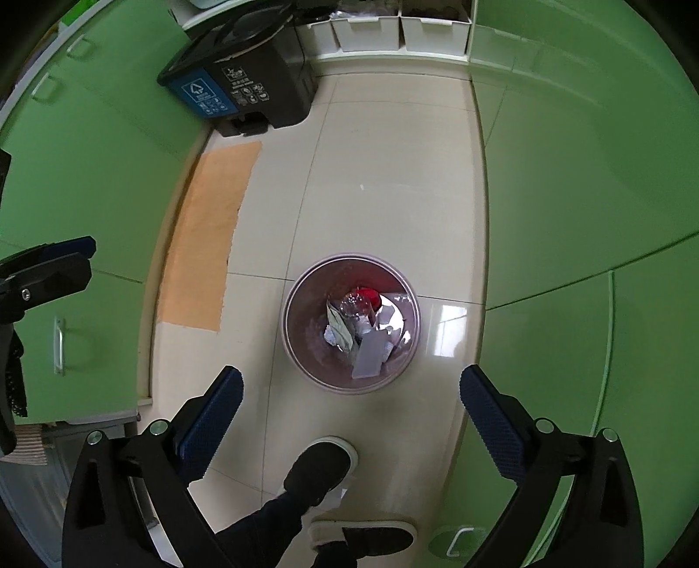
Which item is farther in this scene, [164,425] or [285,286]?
[285,286]

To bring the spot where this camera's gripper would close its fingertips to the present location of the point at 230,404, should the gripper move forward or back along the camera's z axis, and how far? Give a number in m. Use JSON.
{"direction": "back", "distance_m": 0.033}

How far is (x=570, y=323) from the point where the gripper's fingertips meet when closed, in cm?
21.3

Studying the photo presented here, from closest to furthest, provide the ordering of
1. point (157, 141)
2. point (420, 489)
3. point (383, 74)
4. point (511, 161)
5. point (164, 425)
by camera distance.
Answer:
point (164, 425) → point (511, 161) → point (420, 489) → point (157, 141) → point (383, 74)

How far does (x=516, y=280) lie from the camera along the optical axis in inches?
13.62

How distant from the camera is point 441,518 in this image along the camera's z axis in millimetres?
437

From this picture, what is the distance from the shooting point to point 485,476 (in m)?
0.301

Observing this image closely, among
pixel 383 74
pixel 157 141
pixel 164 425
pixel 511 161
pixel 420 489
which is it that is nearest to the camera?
pixel 164 425

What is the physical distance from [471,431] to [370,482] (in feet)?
0.921

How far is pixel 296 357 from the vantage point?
1.315ft

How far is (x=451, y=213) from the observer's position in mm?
585

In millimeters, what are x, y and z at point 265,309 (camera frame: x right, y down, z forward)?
(-213, 31, 641)

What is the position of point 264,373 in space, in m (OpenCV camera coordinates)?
(-0.214, 0.189, 0.620)

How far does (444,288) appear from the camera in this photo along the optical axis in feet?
1.861

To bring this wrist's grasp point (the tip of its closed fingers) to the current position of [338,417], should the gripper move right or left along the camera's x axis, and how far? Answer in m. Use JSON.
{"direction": "left", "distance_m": 0.031}

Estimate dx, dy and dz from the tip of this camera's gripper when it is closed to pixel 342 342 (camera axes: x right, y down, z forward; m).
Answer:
(-0.020, 0.060, 0.428)

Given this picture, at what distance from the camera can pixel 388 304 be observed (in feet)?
1.770

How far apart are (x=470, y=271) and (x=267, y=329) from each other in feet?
1.635

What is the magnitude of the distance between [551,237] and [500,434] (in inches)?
10.41

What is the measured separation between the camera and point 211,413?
0.082m

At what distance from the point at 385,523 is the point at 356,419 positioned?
12.40 inches

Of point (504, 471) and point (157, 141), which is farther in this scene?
point (157, 141)

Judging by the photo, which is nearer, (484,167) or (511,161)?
(511,161)

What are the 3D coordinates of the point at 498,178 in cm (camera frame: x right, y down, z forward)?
(29.2, -23.5, 43.9)

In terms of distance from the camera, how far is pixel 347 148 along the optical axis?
0.662m

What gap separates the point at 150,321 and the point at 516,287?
3.184 ft

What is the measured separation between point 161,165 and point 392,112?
0.735 metres
